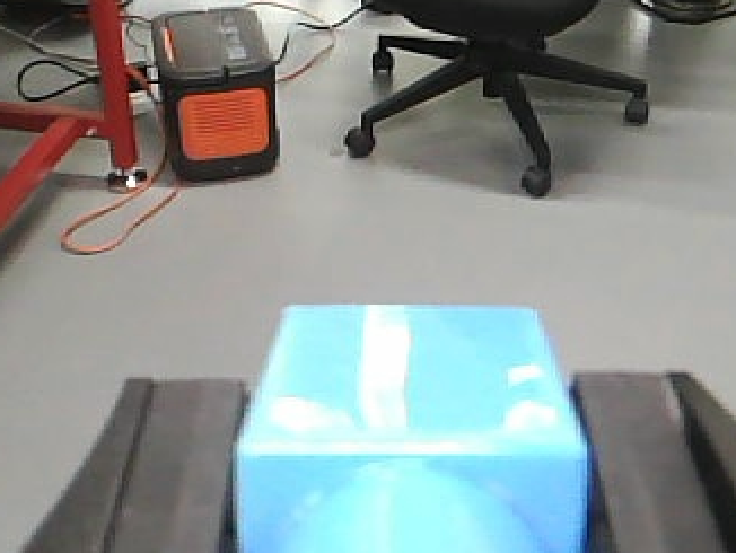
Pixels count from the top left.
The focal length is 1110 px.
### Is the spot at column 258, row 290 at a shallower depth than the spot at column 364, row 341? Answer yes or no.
No

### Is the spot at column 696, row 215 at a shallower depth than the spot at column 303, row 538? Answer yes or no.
No

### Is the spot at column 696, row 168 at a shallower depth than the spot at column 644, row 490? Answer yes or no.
No

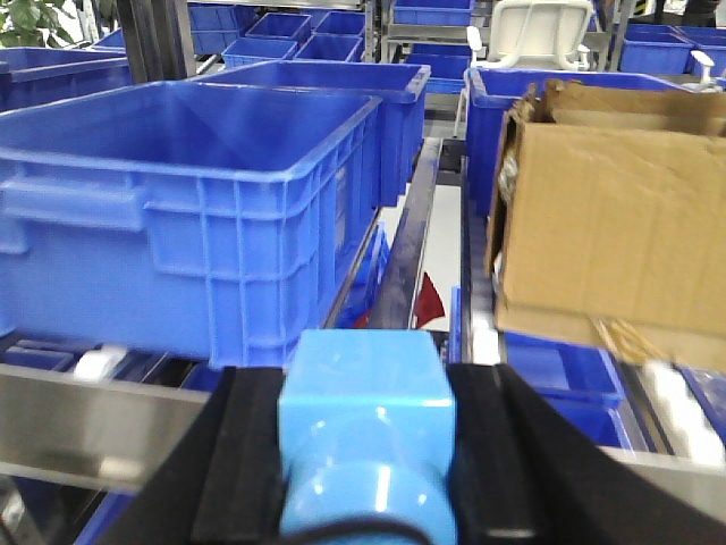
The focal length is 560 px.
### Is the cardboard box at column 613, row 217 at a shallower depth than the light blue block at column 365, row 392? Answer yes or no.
No

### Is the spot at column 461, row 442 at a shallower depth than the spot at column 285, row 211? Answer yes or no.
Yes

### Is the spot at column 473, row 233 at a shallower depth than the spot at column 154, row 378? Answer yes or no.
No

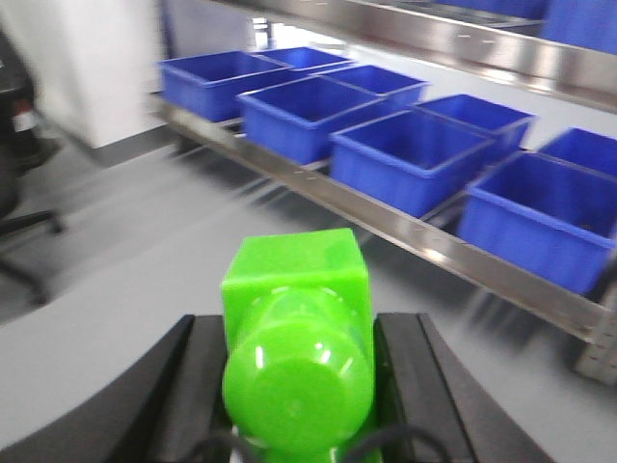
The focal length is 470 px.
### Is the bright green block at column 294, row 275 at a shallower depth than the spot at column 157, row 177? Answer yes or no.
Yes

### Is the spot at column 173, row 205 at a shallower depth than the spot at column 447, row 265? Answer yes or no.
No

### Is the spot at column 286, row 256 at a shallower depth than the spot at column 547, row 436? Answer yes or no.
Yes

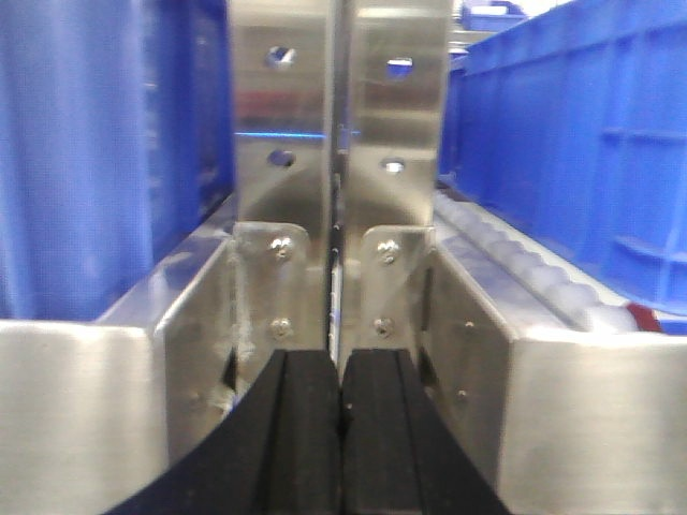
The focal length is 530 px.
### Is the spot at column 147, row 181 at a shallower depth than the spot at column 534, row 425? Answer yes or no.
No

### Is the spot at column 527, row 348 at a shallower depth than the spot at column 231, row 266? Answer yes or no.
Yes

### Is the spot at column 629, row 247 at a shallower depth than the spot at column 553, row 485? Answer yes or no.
No

